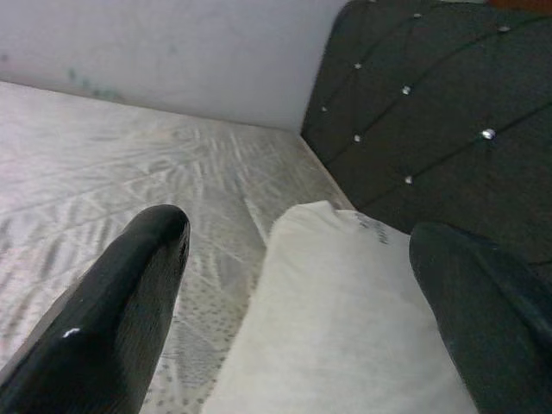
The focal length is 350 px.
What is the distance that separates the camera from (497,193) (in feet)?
2.036

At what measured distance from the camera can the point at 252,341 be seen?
43.0 centimetres

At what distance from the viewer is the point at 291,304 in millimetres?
463

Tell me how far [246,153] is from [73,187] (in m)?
0.519

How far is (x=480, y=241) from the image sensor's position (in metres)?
0.081

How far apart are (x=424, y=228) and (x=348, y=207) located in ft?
3.032

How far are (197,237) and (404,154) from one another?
51.9cm

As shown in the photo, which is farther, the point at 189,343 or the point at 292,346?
the point at 189,343

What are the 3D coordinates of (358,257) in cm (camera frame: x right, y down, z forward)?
(12.3, 8.3, 56.4)

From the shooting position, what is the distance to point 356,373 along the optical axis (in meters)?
0.374

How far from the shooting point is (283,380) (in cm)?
36.8

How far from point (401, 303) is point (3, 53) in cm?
132.0

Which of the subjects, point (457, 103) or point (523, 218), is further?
point (457, 103)

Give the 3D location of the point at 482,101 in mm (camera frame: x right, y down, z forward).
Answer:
(376, -196, 660)

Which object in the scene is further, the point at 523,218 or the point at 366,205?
the point at 366,205

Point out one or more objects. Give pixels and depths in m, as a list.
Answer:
- pillow (345, 303): 0.459 m

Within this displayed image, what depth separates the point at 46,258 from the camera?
57.7cm

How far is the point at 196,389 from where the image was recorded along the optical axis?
470 mm
